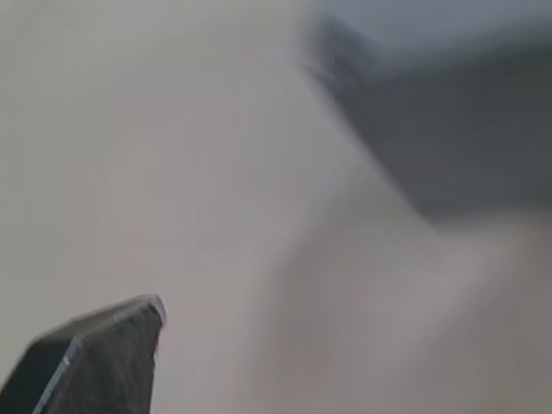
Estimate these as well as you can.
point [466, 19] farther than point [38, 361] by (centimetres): 2.3
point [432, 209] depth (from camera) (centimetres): 14.0
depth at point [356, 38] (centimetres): 10.6
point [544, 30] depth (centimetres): 9.3
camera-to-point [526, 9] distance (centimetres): 9.6
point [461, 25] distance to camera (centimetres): 9.9
